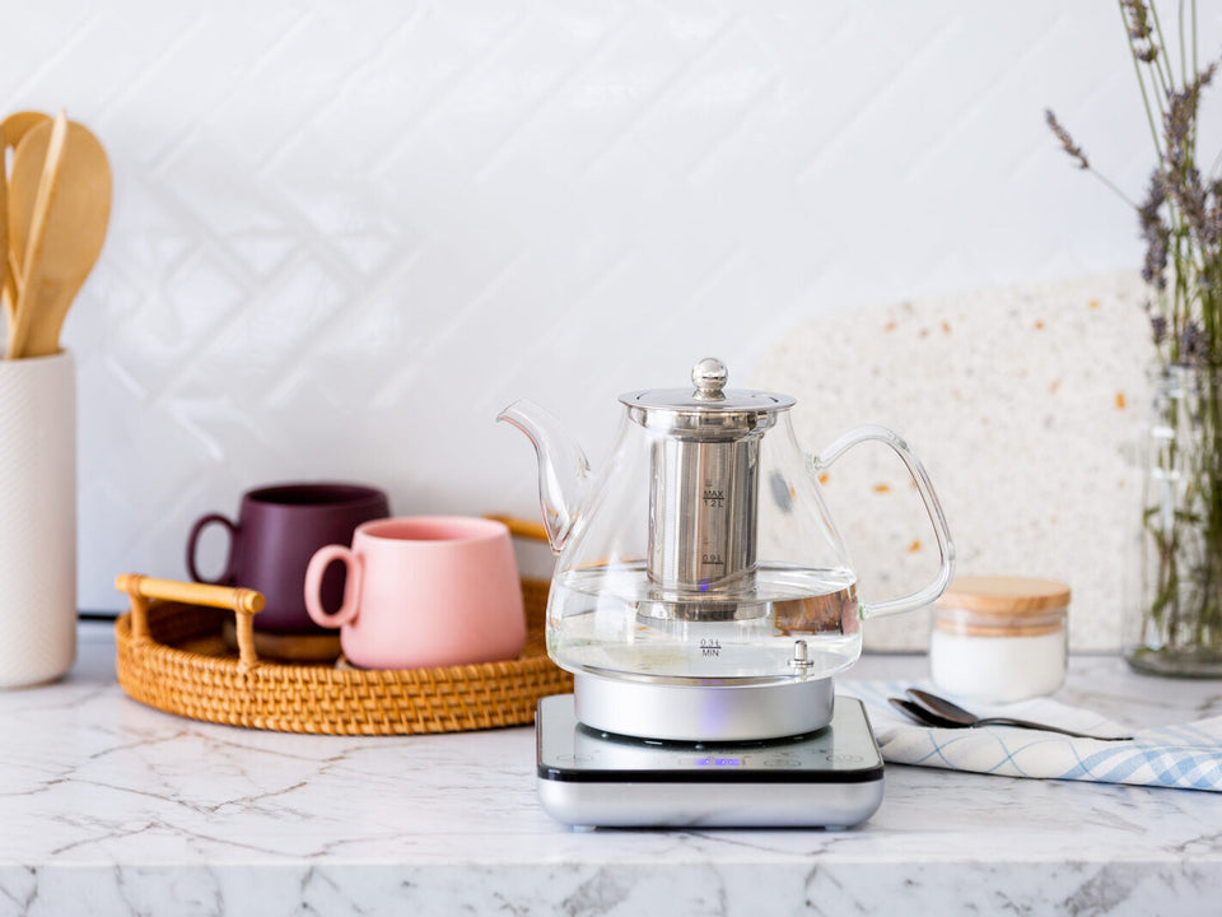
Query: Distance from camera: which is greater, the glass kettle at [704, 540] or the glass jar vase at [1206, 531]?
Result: the glass jar vase
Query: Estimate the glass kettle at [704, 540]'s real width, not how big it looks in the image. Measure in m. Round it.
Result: 0.2 metres
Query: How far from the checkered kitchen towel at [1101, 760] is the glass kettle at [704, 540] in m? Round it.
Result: 0.3 metres
